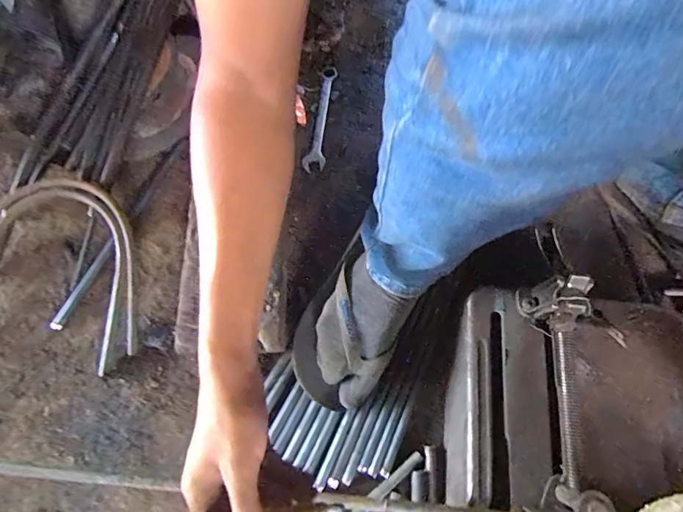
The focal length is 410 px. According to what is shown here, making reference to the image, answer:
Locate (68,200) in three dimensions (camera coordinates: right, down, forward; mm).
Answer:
(-373, -77, 568)

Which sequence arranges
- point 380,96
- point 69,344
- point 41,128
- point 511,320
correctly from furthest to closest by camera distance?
point 380,96 > point 41,128 > point 69,344 > point 511,320

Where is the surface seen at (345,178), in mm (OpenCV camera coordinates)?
(7, -126, 665)

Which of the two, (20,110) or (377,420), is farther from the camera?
(20,110)

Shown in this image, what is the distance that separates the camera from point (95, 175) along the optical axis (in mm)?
571

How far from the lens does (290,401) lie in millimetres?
486

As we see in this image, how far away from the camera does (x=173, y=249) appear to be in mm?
572

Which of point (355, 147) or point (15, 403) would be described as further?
point (355, 147)

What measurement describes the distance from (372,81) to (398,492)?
2.002ft

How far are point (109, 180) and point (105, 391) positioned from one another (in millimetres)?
279

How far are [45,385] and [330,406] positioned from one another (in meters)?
0.351

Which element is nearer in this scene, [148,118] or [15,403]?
[15,403]

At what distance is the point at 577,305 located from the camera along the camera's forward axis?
412 millimetres

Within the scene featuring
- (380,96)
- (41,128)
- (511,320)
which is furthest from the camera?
(380,96)

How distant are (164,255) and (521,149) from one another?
53.2cm

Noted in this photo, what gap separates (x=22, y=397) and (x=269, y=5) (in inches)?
21.01

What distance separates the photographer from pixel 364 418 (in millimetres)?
479

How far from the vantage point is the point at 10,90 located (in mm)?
560

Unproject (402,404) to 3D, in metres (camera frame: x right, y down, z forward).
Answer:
(0.074, 0.178, 0.484)

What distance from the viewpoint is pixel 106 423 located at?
491 millimetres

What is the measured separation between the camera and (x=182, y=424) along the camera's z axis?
0.492 meters

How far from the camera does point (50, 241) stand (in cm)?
56.9

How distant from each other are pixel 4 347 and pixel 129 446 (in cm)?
21.4
